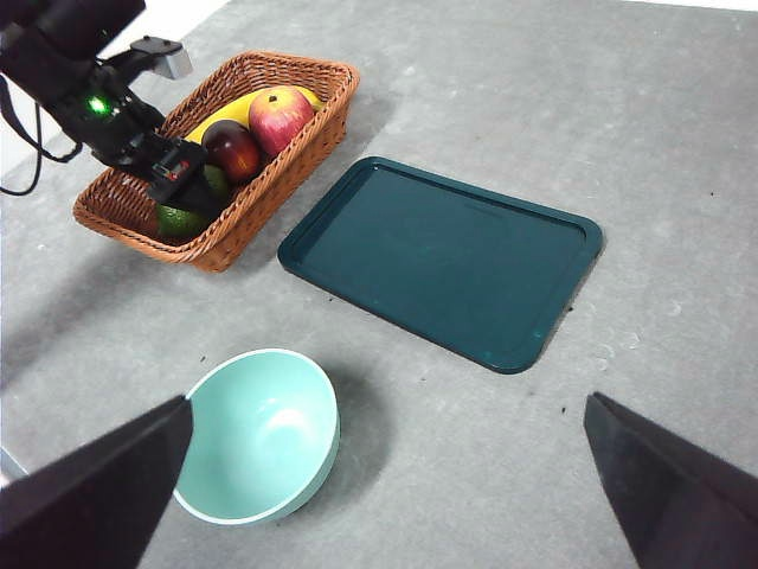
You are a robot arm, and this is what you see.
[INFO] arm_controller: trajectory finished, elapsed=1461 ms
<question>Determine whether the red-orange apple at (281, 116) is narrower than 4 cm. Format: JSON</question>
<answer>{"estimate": false}</answer>
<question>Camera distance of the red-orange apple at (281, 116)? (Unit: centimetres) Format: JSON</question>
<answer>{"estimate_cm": 53.5}</answer>
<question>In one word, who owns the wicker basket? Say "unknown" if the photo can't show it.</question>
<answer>Unknown</answer>
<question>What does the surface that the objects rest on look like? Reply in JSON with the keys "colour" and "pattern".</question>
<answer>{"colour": "grey", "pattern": "mottled"}</answer>
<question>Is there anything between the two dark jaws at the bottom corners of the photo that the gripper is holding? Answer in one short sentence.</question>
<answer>No, the gripper at the bottom corners isn't holding anything.</answer>
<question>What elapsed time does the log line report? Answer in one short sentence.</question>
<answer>The log reports an elapsed time of 1461 ms.</answer>
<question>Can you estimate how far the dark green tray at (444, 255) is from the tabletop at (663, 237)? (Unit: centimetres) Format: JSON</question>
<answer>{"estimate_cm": 18.0}</answer>
